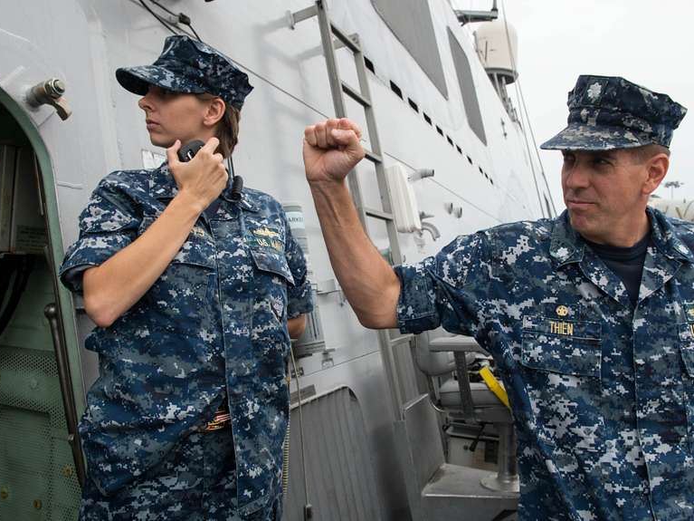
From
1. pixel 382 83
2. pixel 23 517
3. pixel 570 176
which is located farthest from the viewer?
pixel 382 83

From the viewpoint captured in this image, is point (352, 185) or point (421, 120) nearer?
point (352, 185)

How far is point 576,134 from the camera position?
1403 mm

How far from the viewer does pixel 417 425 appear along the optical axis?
2373mm

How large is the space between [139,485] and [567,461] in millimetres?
919

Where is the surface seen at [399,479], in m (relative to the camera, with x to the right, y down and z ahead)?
(0.23, 0.97, 2.55)

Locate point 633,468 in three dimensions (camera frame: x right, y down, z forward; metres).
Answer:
(0.63, 0.46, 1.24)

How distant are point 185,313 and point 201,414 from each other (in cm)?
21

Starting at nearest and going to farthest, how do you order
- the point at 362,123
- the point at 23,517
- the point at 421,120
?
the point at 23,517 < the point at 362,123 < the point at 421,120

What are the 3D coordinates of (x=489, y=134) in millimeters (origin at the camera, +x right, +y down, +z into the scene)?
(2460, -2175, 9852)

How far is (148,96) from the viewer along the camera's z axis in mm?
1368

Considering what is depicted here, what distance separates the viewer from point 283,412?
1.36 metres

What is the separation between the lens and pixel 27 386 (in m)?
1.72

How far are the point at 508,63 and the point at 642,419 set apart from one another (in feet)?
53.3

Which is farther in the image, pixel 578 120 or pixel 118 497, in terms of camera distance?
pixel 578 120

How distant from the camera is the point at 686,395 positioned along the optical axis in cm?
128

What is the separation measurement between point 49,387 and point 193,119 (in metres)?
0.90

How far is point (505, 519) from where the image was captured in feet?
7.30

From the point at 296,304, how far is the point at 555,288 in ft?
2.25

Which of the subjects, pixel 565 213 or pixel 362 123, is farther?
pixel 362 123

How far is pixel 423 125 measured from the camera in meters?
5.04

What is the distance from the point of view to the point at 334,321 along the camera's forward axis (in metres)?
2.49

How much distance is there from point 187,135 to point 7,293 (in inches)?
33.3
